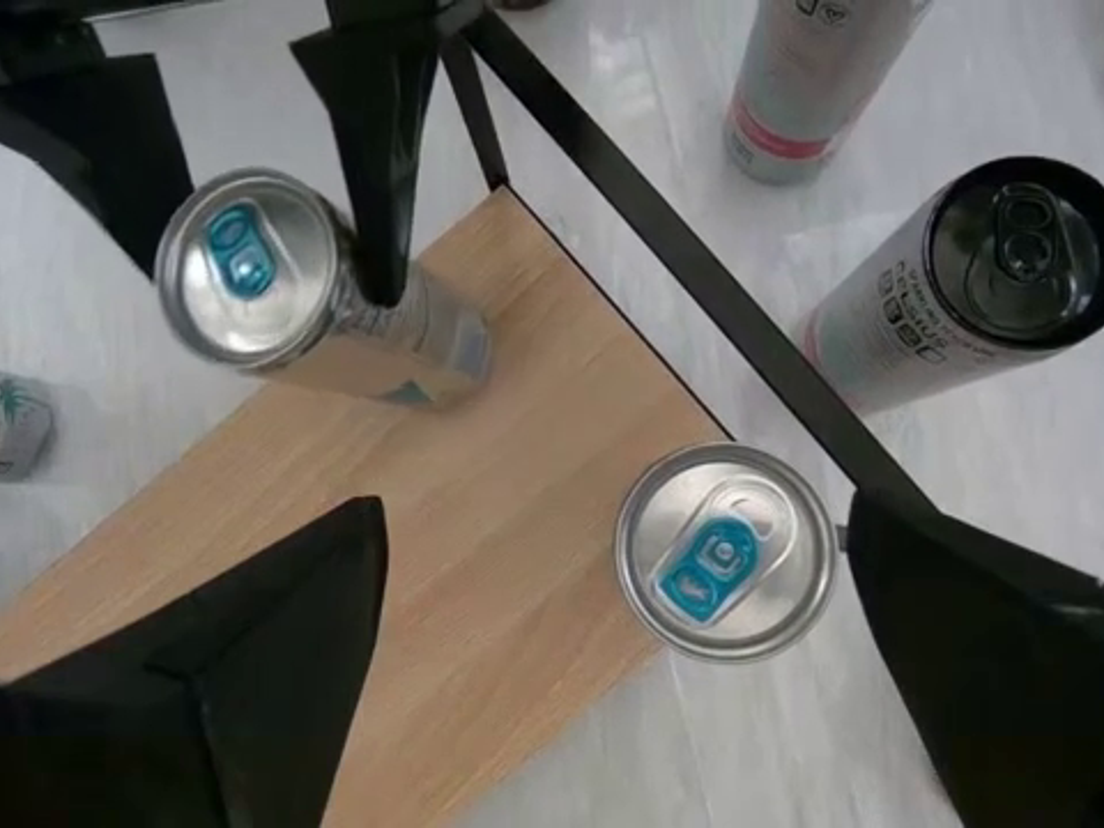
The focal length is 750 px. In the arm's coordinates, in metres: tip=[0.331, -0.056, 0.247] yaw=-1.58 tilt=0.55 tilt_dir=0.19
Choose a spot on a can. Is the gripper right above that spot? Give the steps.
Can: pixel (723, 537)
Where the gripper would land: (624, 547)
Gap right in the picture ≈ 0.023 m
Gap up in the picture ≈ 0.003 m
Picture right, in the arm's axes = (cos(yaw), sin(yaw)) = (cos(-1.58), sin(-1.58)) = (-0.009, -1.000)
Picture up, in the arm's axes = (-sin(yaw), cos(yaw)) = (1.000, -0.009)
Move = gap right × picture right + gap up × picture up = 0.023 × (-0.009, -1.000) + 0.003 × (1.000, -0.009) = (0.003, -0.023) m
New position = tip + move = (0.331, -0.056) + (0.003, -0.023) = (0.334, -0.079) m
Distance to move = √(0.003² + (-0.023)²) = 0.023 m
Lined up (within 0.02 m)? 0.023 ≥ 0.02, so no
